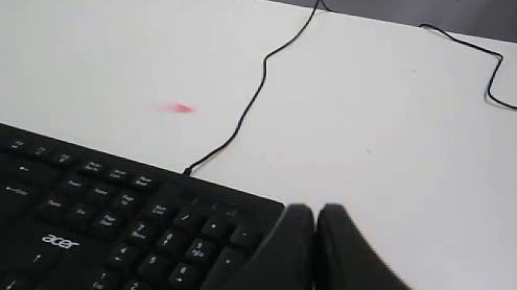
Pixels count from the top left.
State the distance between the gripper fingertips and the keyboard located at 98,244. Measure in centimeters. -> Around 22.1 centimeters, I'd say.
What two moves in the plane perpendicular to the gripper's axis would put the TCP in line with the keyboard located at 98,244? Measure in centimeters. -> You'd move 12.2 centimeters left and 9.7 centimeters down.
